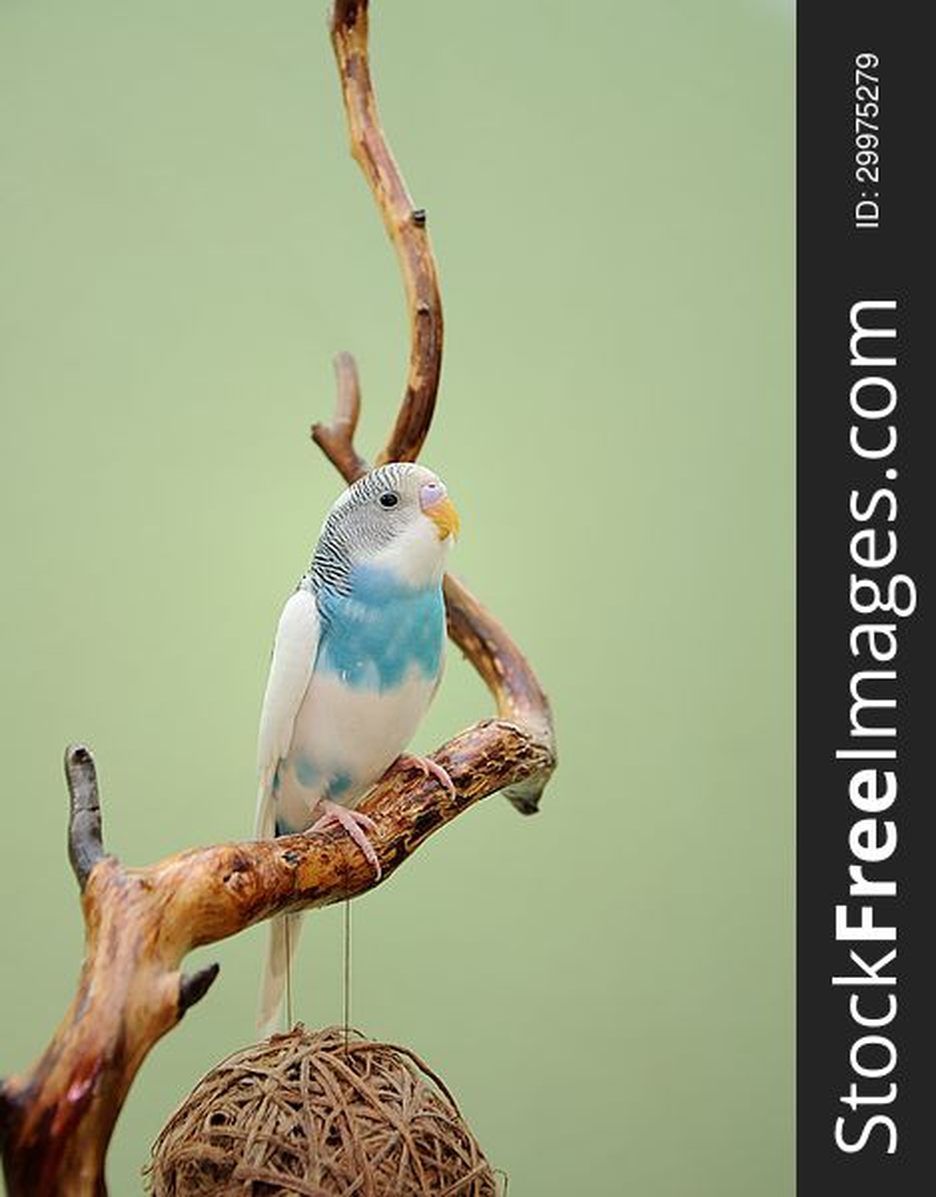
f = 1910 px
In reality, the blue and white budgie at pixel (x=354, y=671) is 5.3 cm wide.
Judging from the image, the blue and white budgie at pixel (x=354, y=671) is about 18.7 cm long.
Relative to the camera, the blue and white budgie at pixel (x=354, y=671) sits at a depth of 61.1 cm.
The depth of the woven rattan ball at pixel (x=320, y=1126) is 54.4 cm.
